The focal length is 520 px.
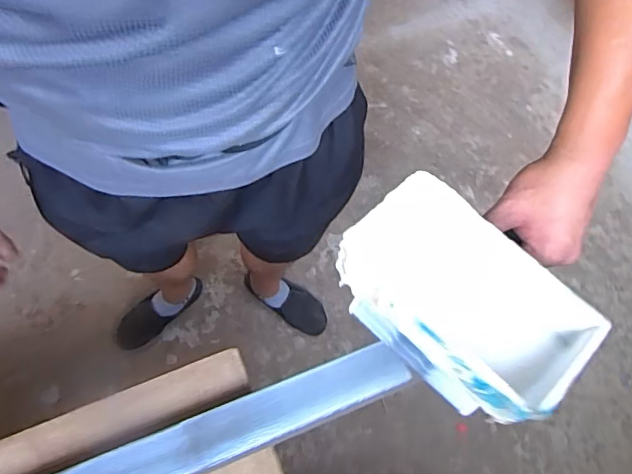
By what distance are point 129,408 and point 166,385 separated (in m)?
0.046

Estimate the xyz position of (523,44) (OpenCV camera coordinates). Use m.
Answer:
(0.687, -0.637, 1.712)

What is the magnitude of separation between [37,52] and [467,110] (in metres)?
1.485

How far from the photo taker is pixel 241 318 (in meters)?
1.372

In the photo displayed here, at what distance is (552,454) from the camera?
1.254 meters

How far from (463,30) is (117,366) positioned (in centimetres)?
147.1

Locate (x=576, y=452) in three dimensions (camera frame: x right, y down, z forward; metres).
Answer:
(0.648, 0.535, 1.287)

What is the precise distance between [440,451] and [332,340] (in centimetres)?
37.3

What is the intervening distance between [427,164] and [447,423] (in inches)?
28.32

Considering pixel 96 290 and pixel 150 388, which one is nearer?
pixel 150 388

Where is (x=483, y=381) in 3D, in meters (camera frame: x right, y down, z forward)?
(0.123, 0.106, 0.381)

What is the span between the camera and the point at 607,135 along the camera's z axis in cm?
41.4

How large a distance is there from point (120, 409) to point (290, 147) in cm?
35.2

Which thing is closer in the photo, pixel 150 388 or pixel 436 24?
pixel 150 388

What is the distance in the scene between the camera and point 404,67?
1.656 meters

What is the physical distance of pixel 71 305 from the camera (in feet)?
4.556

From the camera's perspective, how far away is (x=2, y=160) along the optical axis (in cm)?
175.5

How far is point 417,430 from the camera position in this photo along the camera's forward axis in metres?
1.283

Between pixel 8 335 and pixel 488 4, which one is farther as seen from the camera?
pixel 488 4

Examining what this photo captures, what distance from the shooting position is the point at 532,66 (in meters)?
1.682

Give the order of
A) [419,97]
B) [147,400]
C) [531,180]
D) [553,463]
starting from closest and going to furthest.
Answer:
[531,180] < [147,400] < [553,463] < [419,97]

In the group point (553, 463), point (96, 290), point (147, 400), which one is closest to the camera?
point (147, 400)

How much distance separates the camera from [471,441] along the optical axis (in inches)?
50.77
